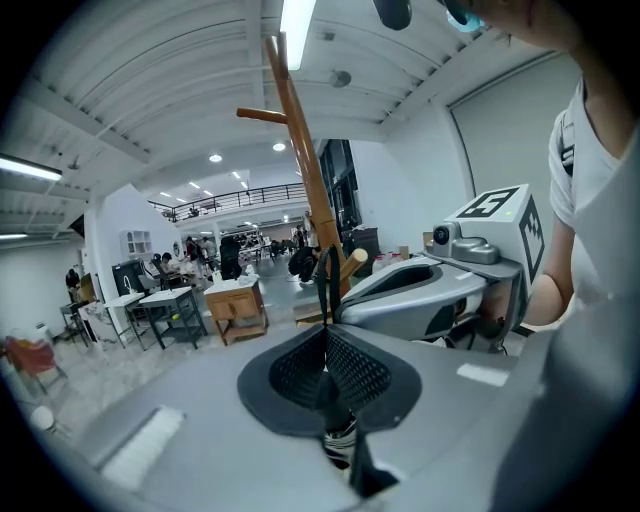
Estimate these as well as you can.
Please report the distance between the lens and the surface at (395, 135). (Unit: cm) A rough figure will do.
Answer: 192
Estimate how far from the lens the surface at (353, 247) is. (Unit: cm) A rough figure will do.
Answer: 256
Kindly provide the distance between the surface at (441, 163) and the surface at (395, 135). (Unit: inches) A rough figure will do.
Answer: 39
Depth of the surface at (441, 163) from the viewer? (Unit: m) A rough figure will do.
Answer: 1.39
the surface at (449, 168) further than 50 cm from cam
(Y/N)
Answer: Y
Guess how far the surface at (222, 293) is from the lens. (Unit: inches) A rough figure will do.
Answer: 58
